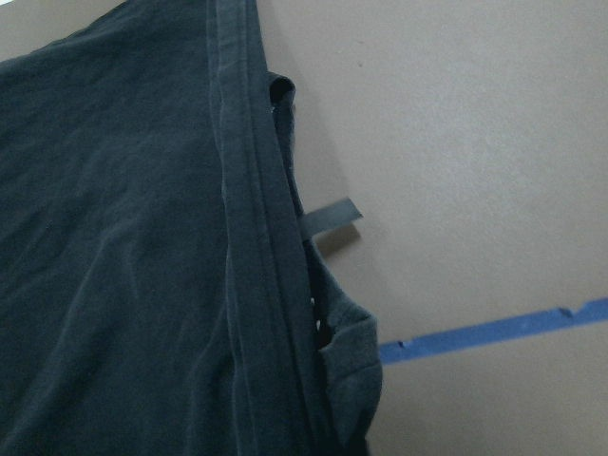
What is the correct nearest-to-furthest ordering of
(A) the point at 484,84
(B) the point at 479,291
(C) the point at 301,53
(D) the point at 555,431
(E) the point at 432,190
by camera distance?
1. (D) the point at 555,431
2. (B) the point at 479,291
3. (E) the point at 432,190
4. (A) the point at 484,84
5. (C) the point at 301,53

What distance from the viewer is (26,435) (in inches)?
8.79

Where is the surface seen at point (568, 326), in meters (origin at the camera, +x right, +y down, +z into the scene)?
(0.118, 0.045, 0.197)

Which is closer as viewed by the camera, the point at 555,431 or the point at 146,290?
the point at 555,431

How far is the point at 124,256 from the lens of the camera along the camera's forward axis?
25.2 centimetres

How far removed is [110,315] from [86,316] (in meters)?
0.014

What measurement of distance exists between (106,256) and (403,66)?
21.7cm

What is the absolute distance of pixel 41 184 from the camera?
0.987ft

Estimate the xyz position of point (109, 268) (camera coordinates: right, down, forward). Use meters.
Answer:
(-0.112, 0.024, 0.252)

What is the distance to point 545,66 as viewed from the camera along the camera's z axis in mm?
259

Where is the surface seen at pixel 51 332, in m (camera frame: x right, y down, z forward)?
(-0.145, 0.061, 0.251)

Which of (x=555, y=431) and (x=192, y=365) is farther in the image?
(x=192, y=365)

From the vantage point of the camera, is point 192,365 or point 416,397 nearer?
point 416,397

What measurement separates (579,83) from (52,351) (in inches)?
13.11

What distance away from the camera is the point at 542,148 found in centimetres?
23.6

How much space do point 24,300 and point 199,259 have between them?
0.376 feet

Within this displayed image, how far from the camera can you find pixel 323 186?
255mm

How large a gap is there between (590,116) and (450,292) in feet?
0.418

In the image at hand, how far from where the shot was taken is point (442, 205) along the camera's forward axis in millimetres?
234

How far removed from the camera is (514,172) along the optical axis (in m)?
0.234

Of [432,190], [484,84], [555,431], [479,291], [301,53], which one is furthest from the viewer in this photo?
[301,53]

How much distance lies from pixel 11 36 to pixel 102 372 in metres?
0.346

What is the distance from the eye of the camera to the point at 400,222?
0.771 ft
